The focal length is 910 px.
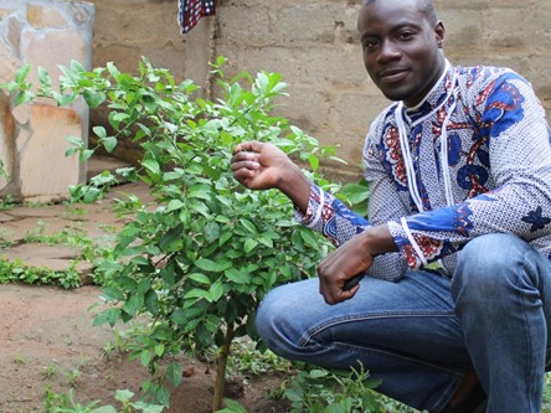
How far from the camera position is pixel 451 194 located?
7.91 ft

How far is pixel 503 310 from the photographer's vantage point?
81.1 inches

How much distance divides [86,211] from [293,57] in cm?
171

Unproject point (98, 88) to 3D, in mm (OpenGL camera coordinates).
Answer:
(-480, 320, -2470)

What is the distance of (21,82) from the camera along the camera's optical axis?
2448 mm

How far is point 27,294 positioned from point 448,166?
2.10 m

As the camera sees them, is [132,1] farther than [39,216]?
Yes

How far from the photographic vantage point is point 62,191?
18.5ft

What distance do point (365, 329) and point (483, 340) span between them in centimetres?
36

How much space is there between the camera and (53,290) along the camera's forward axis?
3.91 meters

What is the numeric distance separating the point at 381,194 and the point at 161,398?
85cm

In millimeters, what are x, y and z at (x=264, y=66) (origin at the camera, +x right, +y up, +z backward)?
(-71, 954, -6157)

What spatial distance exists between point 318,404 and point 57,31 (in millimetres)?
3750

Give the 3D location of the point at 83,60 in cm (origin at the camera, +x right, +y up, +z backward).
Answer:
(-120, 92, -571)

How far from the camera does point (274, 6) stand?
608 cm

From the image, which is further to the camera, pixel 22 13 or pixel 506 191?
pixel 22 13

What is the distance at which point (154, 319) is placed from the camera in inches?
104

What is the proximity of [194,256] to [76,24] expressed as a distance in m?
3.54

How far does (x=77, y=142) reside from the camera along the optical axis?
8.50 ft

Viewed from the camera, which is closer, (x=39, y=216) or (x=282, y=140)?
(x=282, y=140)

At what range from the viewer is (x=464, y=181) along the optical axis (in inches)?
94.3

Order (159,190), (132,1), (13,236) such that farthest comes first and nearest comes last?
1. (132,1)
2. (13,236)
3. (159,190)

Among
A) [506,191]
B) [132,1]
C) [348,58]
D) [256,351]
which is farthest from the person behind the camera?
[132,1]
